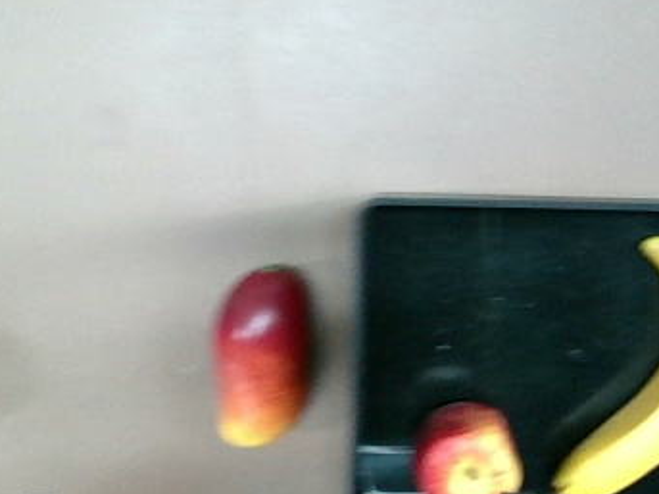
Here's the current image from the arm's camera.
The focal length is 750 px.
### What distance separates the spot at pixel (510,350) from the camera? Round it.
52 cm.

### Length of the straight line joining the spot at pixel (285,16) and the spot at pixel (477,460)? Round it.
31 cm.

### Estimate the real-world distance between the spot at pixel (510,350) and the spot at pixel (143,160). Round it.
28 cm.

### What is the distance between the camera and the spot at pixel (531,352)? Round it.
52 cm.

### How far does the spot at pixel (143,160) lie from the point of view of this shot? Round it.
50 cm.

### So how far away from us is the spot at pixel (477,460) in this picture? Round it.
47 cm.

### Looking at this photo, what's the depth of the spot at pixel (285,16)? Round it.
48 cm.

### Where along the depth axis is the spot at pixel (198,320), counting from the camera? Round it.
52 cm.

